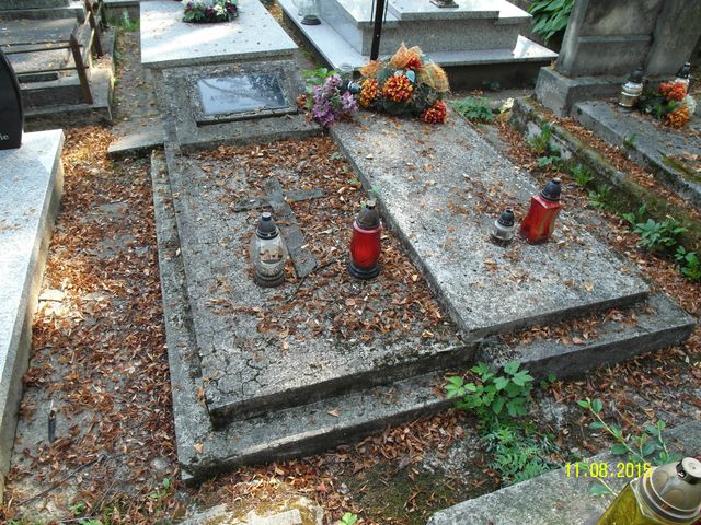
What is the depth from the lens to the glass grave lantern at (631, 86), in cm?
263.0
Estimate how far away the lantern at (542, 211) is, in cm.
193.5
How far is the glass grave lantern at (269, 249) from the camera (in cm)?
169.5
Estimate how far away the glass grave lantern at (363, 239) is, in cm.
175.0
